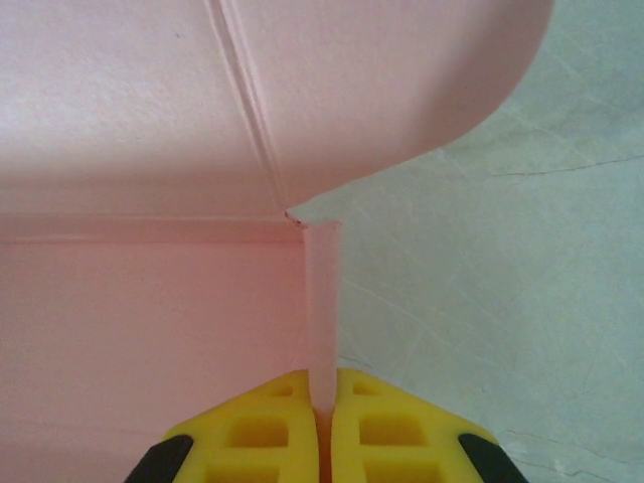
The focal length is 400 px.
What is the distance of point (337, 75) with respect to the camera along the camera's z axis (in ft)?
0.435

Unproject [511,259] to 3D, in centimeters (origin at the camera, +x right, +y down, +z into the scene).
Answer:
(6.6, 0.6, 13.4)

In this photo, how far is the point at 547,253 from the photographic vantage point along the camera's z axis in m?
0.130

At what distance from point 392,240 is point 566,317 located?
62mm

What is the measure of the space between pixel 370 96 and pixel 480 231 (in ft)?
0.197

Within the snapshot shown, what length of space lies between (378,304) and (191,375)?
0.071 m

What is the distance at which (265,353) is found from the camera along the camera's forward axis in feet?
0.423

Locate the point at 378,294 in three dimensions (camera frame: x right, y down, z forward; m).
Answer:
(0.023, 0.019, 0.149)

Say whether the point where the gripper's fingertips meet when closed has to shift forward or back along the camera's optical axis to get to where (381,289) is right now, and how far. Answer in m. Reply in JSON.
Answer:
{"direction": "forward", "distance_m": 0.056}

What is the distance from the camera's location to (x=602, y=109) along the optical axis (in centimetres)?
12.2

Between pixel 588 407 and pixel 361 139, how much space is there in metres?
0.119

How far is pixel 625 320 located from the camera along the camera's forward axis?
0.125 metres

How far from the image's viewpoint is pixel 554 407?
0.440 feet

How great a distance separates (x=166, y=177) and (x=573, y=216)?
0.140 m

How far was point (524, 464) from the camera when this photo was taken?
0.456 feet

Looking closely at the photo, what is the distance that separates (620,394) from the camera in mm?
128

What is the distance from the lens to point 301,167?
0.145 metres

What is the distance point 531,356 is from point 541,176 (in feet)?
0.201

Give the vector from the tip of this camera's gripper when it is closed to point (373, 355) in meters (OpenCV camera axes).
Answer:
(0.020, 0.008, 0.059)

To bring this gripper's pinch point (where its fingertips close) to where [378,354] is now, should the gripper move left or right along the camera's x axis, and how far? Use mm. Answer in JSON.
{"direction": "right", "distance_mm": 22}

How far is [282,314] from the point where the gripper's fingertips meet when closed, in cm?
4.1

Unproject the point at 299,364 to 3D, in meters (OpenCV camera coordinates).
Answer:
(-0.006, 0.039, 0.125)
